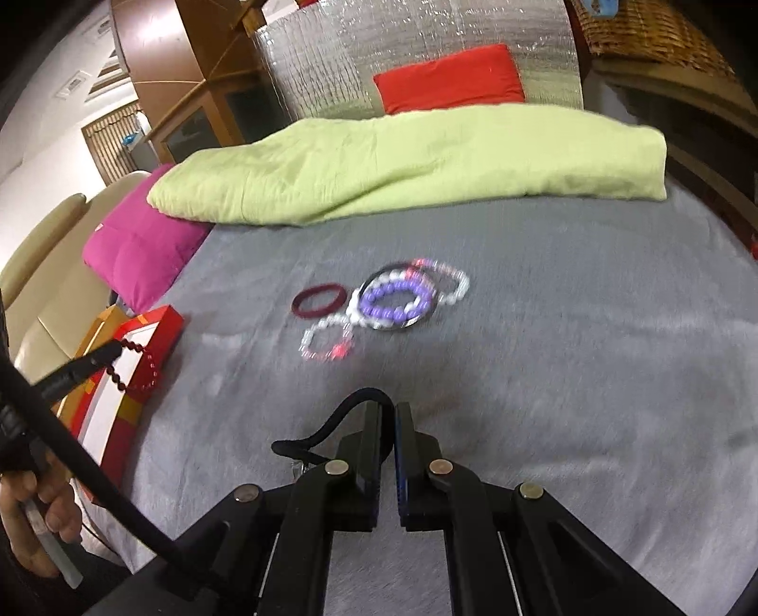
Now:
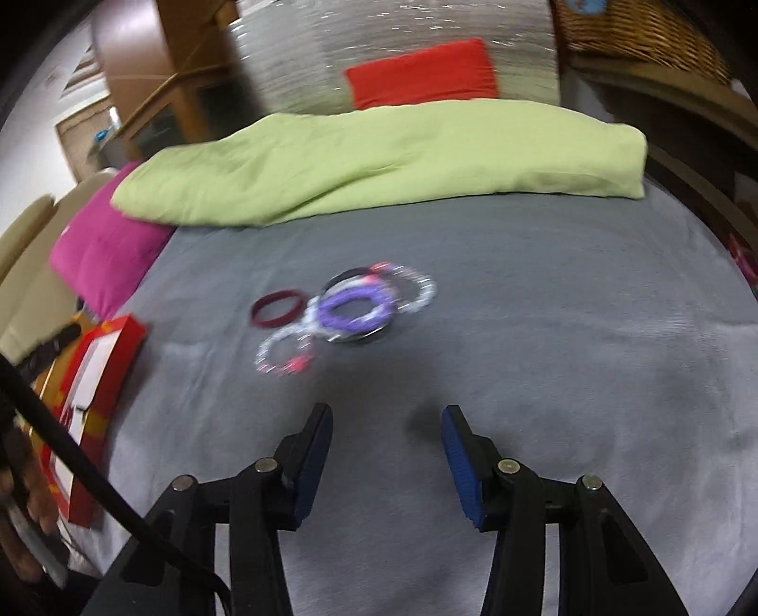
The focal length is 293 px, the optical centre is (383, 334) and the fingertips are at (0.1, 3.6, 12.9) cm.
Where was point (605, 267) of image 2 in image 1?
[629, 266]
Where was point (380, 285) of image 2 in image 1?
[419, 279]
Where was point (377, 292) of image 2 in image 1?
[417, 285]
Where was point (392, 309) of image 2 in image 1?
[431, 301]
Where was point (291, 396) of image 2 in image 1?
[332, 381]
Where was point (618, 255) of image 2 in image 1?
[641, 254]
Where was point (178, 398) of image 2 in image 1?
[217, 384]
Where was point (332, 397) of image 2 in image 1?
[373, 381]
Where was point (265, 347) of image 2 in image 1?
[307, 336]
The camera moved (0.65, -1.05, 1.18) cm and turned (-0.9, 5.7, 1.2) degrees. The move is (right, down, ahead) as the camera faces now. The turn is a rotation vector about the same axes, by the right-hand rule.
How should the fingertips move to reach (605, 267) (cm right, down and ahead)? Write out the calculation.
Match in image 1: (629, 266)
Lens distortion: too large to triangulate
Depth by eye ≈ 19.6 cm
Right of the camera ≈ 19.3 cm
Down from the camera ≈ -5.8 cm
From the fingertips = (right, down, depth) - fingertips = (19.3, -5.8, 19.6) - (0.1, 3.6, 12.9) = (19.2, -9.4, 6.7) cm
Between the fingers? no
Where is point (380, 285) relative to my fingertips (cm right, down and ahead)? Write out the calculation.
Match in image 1: (419, 279)
Lens distortion: small
With the camera's turn undone = (419, 279) rotated by (0.9, -5.7, -1.2) degrees = (389, 274)
Shift in y = 274 - 285 = -11 px
Pixels from centre = 274 - 334 = -60 px
Depth = (focal length × move down - pixels from centre × move ahead) / shift = (293 × (-1.05) - (-60) × 1.18) / (-11) = (-307.65 - (-70.8)) / (-11) = -236.85 / (-11) = 21.5 cm
Right of the camera = (x - centre x) × depth / focal length = (380 - 383) × 21.5 / 293 = -0.2 cm
Down from the camera = (y - centre y) × depth / focal length = (285 - 334) × 21.5 / 293 = -3.6 cm
From the fingertips = (right, down, depth) - fingertips = (-0.2, -3.6, 21.5) - (0.1, 3.6, 12.9) = (-0.3, -7.2, 8.6) cm
Between the fingers? no
